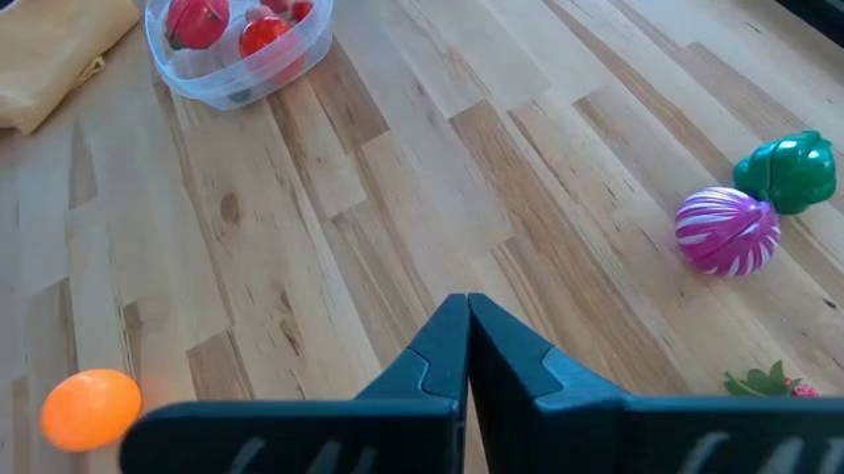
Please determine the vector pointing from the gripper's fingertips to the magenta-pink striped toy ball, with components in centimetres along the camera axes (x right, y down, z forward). (16.4, -2.7, 13.6)
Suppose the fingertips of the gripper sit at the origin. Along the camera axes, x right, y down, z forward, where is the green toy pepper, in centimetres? (20.2, -5.6, 14.3)
